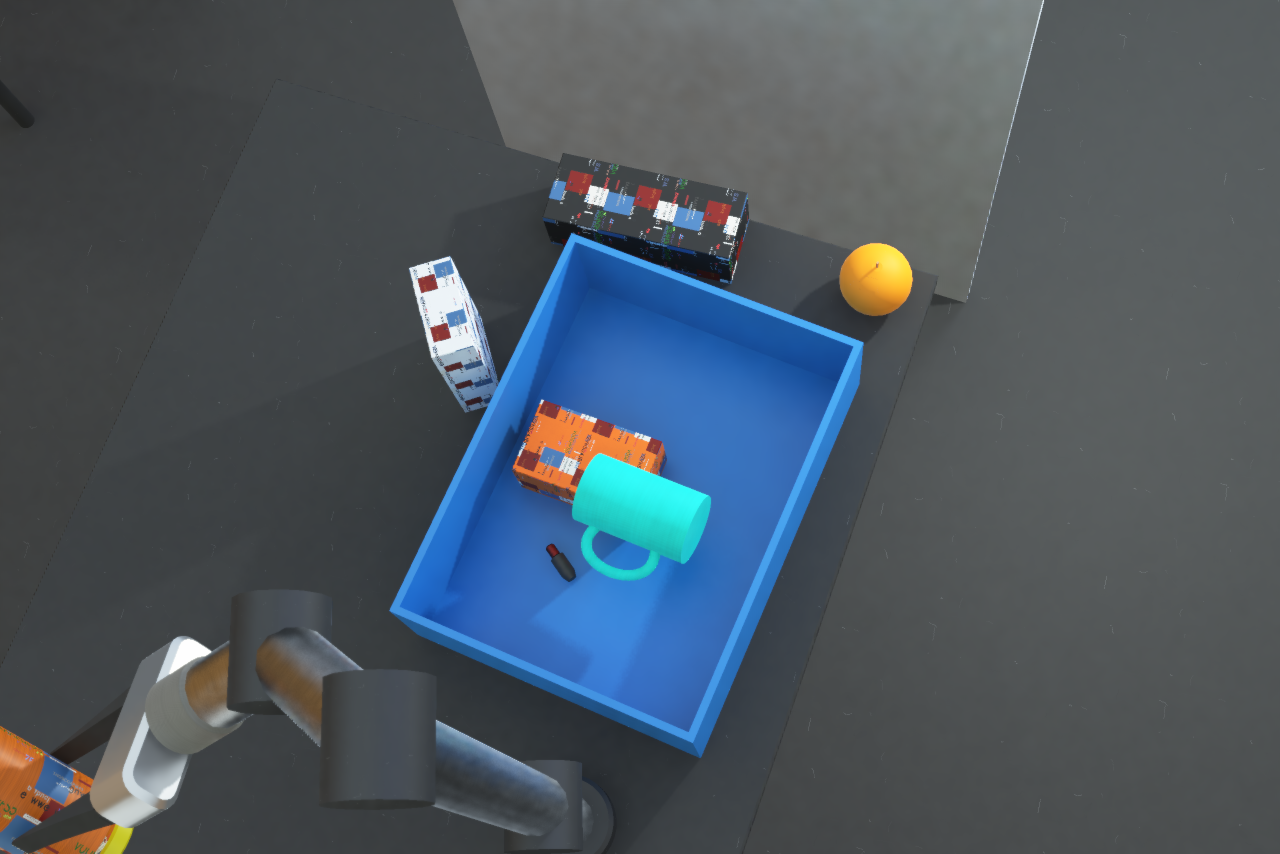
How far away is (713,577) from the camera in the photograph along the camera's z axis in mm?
1621

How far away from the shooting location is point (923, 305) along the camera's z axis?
5.538 feet

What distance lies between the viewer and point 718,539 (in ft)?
5.354

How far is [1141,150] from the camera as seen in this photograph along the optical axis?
267.7 centimetres

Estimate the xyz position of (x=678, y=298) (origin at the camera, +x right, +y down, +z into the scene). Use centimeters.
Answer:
(3.8, -12.5, 163.8)

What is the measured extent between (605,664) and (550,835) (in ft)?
0.892

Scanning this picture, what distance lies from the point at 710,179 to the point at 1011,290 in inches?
20.07

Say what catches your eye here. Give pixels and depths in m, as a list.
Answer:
- plug (561, 563): 1.624 m
- box (649, 216): 1.672 m

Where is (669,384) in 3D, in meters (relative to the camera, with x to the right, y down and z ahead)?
(0.030, -0.043, 1.684)

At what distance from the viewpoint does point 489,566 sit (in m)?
1.645

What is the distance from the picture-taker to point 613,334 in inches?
67.15

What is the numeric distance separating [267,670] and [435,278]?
0.601 m

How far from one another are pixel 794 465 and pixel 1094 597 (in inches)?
39.25

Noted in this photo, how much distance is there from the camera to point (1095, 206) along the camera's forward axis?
2656 mm

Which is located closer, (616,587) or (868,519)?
(616,587)

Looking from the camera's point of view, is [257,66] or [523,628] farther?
[257,66]

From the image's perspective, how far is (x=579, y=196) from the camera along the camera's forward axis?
168.6 centimetres

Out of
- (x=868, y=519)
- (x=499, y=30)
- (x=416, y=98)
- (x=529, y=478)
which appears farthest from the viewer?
(x=416, y=98)
